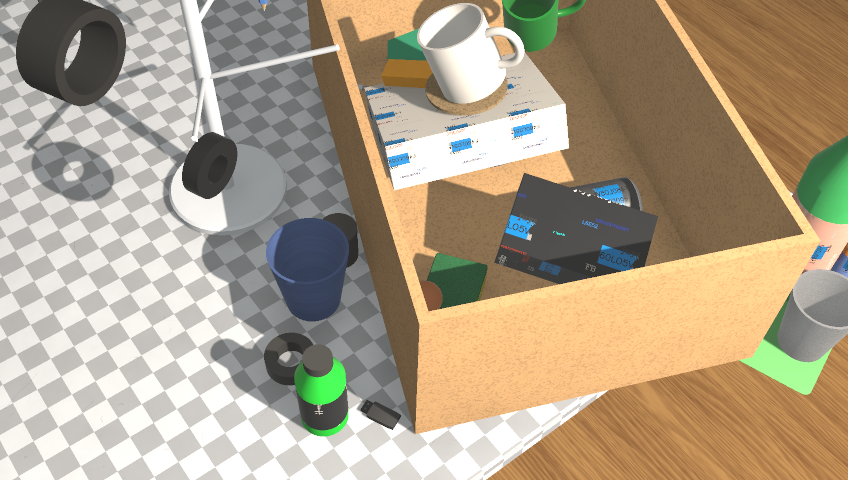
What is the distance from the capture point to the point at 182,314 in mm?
1101

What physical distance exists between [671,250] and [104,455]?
0.702m

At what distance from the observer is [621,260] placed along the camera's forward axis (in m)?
1.042

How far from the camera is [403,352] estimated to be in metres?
0.983

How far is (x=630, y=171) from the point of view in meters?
1.250

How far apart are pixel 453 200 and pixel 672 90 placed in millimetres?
301

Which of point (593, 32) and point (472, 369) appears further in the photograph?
point (593, 32)

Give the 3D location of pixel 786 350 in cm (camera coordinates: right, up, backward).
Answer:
(41.7, -12.7, -108.3)

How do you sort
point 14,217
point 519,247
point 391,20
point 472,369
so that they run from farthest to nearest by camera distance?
1. point 391,20
2. point 14,217
3. point 519,247
4. point 472,369

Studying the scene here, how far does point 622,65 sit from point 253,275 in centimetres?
55.7

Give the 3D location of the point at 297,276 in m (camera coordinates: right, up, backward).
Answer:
(-0.151, -0.043, -1.123)

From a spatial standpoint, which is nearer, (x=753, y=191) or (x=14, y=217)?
(x=753, y=191)

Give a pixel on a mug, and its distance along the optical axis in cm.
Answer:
(469, 58), 105.0 cm

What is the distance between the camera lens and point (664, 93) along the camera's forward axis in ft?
3.773

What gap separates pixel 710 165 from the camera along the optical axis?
1.071 m

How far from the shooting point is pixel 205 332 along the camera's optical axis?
1087 millimetres

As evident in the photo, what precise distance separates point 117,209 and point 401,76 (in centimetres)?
39.7

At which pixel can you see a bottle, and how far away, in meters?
[321, 391], 0.941 meters

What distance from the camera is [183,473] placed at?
0.982m
